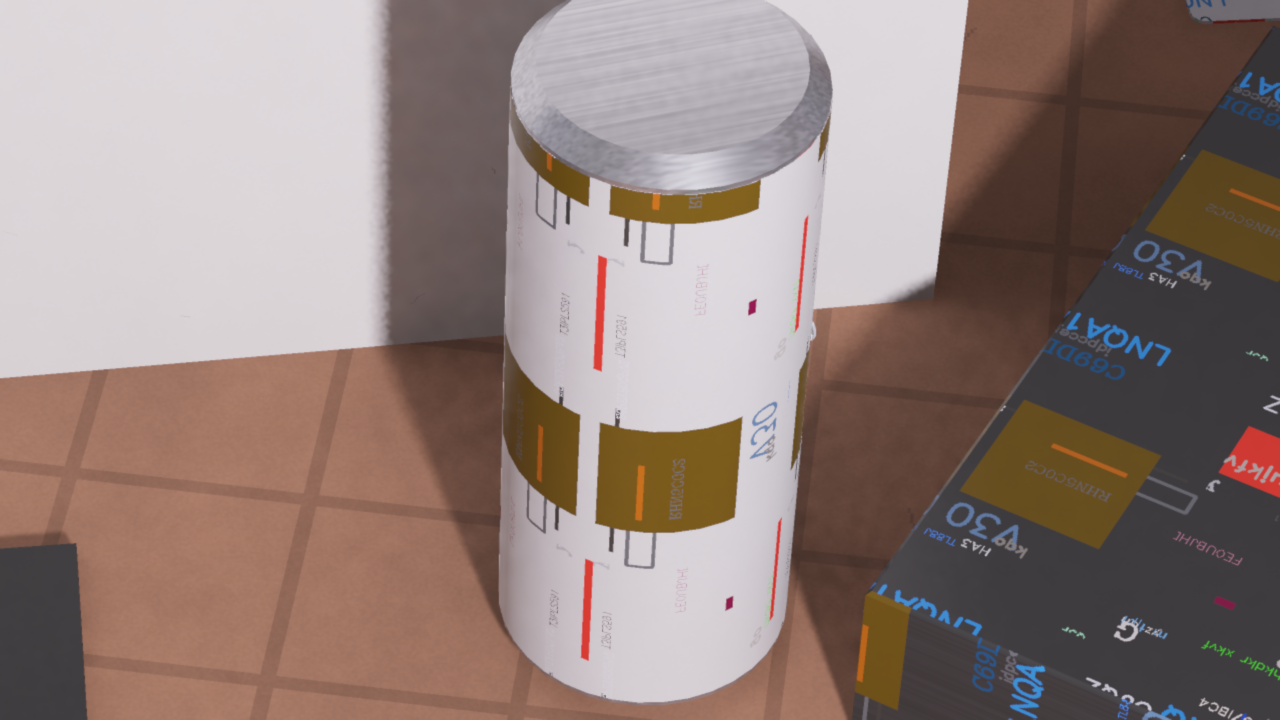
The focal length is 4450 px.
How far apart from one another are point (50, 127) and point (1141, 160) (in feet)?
0.768

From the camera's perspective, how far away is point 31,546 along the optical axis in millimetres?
824

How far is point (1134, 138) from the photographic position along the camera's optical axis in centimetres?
92.2

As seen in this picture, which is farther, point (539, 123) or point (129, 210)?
point (129, 210)

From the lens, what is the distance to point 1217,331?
0.829 metres

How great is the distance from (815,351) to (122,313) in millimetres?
135

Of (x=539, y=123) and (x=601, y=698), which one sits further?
(x=601, y=698)

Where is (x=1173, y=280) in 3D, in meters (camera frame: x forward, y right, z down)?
(0.838, 0.101, -0.015)

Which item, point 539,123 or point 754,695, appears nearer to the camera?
point 539,123

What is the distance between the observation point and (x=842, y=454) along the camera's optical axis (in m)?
0.854

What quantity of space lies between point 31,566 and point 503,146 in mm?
118

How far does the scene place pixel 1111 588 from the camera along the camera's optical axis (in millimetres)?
782

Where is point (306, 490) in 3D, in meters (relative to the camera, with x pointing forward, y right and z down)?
(0.842, -0.063, 0.025)

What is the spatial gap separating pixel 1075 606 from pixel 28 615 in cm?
19.1

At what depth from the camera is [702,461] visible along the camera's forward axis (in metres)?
0.759

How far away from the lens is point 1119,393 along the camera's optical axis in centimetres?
81.6

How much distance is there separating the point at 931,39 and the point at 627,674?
5.36 inches

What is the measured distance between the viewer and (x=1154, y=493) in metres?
0.799

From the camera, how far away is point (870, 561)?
835 mm

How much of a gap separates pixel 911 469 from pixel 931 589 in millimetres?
75

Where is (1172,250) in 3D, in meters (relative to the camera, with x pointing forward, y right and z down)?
(0.844, 0.101, -0.021)
